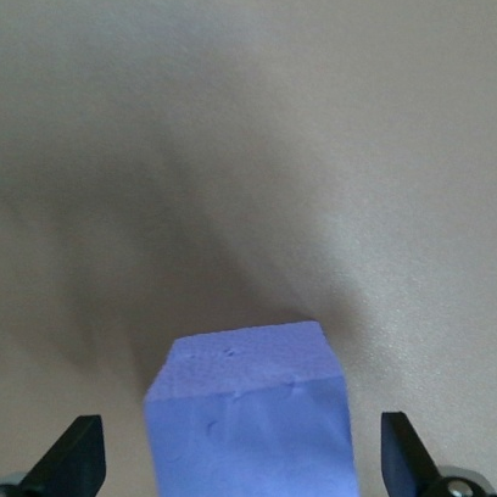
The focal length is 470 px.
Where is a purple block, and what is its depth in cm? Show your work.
Position in the image: (245, 406)
Edges: (152, 453), (348, 427)
Size in pixels = sqrt((348 - 152)**2 + (453 - 427)**2) = 198 px
Real size ~ 5.5 cm
Distance from the camera = focal length * real size / size in pixels = 470 * 5.5 / 198 = 13.1 cm
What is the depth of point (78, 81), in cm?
18.4
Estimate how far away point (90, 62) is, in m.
0.183
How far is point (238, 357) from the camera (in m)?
0.157
